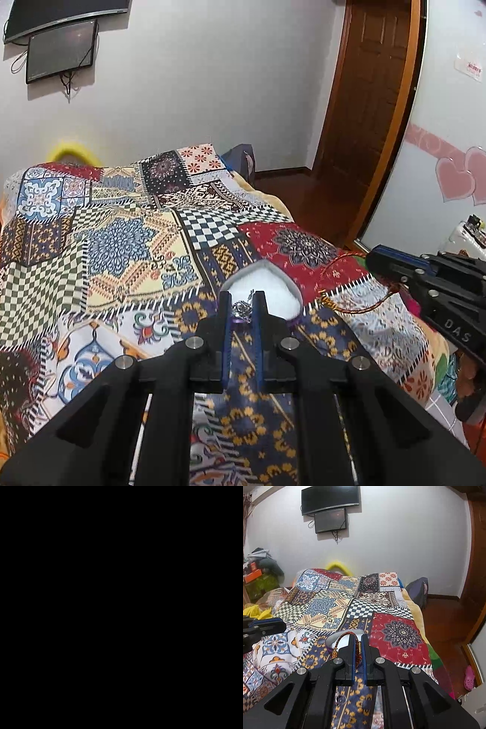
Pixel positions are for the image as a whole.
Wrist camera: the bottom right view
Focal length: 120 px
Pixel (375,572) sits 147.0 centimetres from the camera.
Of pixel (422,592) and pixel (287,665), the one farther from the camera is pixel (422,592).
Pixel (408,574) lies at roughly 146.8 centimetres from the camera.
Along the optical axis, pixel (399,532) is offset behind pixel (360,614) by 76.4 centimetres.
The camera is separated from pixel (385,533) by 117.4 centimetres.
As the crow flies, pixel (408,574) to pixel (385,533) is 62.8 centimetres.
